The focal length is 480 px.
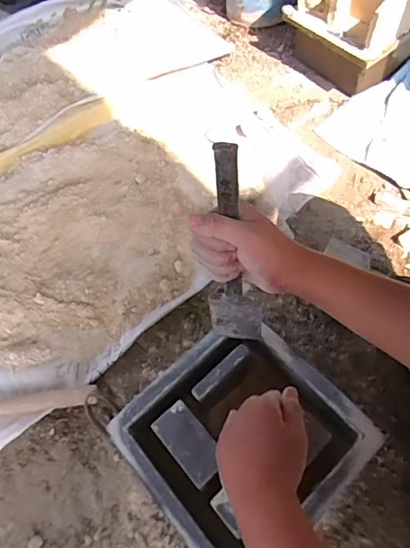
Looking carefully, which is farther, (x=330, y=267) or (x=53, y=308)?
(x=53, y=308)

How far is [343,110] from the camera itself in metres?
0.99

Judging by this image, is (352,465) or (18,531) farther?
(18,531)

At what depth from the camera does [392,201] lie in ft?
2.94

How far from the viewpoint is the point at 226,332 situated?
64.4cm

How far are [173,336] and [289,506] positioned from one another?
39.3 cm

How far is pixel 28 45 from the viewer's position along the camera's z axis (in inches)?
46.23

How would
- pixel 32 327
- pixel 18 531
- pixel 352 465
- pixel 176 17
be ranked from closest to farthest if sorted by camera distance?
1. pixel 352 465
2. pixel 18 531
3. pixel 32 327
4. pixel 176 17

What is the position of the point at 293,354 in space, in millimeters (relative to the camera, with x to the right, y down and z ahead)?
(114, 102, 636)

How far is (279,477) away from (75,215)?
0.61 metres

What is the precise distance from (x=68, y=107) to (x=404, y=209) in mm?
736

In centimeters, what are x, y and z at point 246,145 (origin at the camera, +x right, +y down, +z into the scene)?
(8.8, -27.0, 98.4)

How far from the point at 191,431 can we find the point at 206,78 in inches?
31.29

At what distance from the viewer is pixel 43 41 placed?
3.908 feet

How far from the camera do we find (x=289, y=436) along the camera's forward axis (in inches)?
20.34

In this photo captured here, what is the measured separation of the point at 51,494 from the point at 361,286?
0.54 metres

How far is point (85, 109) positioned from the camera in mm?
1030

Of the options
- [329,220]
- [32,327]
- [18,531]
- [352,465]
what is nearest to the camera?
[352,465]

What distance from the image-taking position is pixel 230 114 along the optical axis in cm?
100.5

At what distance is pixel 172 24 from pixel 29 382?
0.93 metres

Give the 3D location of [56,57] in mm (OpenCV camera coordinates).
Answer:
(-383, -557, 1182)

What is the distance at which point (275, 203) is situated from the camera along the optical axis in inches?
35.07
